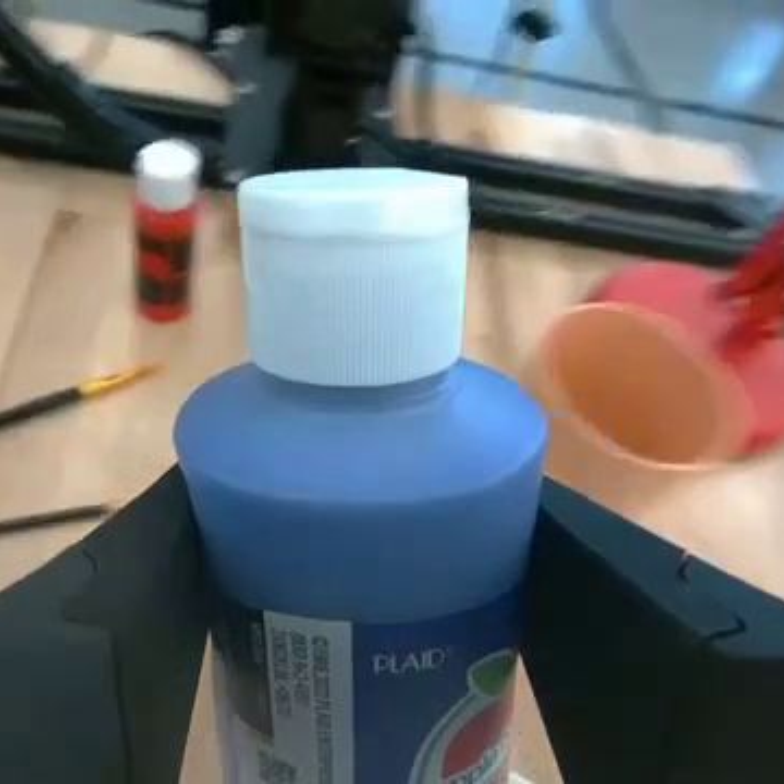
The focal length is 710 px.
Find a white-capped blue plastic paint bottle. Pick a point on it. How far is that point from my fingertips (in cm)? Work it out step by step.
Where the fingertips would meet: pixel (372, 516), depth ≈ 10.9 cm
White-capped blue plastic paint bottle: pixel (360, 501), depth ≈ 7.4 cm
Forward = object depth - fingertip depth = 7.4 - 10.9 = -3.5 cm
Right of the fingertips ≈ -0.5 cm
Down from the fingertips ≈ -0.7 cm
Distance = √(forward² + right² + down²) = √((-3.5)² + (-0.5)² + (-0.7)²) = 3.6 cm
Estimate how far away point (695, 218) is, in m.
0.544
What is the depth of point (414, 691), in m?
0.082
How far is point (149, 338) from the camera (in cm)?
39.4
